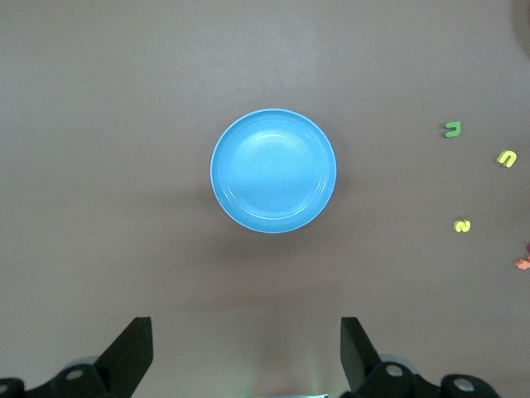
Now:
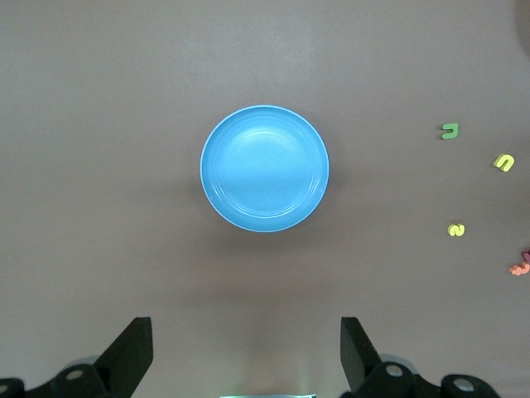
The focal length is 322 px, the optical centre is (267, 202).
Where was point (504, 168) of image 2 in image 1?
[507, 164]
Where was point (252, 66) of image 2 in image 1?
[259, 72]
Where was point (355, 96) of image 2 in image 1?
[360, 98]
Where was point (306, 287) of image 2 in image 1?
[316, 286]
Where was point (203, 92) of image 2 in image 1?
[211, 98]
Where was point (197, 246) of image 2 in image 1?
[208, 249]
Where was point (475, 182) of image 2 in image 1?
[479, 178]
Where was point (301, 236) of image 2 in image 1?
[310, 236]
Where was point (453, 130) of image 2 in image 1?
[456, 128]
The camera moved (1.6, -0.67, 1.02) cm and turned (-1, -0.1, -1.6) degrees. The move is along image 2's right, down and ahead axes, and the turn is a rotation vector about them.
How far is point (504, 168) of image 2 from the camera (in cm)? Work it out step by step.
In image 1: (507, 164)
Lens distortion: small
Corrected for the turn = (507, 164) rotated by (1, 0.1, 1.6) degrees = (509, 165)
Disparity in x = 509 − 504 = 5 px, too small to triangulate
Estimated depth ≈ 51.4 cm
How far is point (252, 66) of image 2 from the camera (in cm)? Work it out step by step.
In image 1: (259, 72)
Lens distortion: small
Corrected for the turn = (259, 72) rotated by (1, 0.1, 1.6) degrees = (263, 65)
Disparity in x = 263 − 252 = 11 px
Pixels from centre = 263 − 267 = -4 px
Depth = (focal length × move right − pixels from centre × move ahead) / disparity = (322 × 1.6 − (-4) × 1.02) / 11 = (515.2 − (-4.08)) / 11 = 519.28 / 11 = 47.2 cm
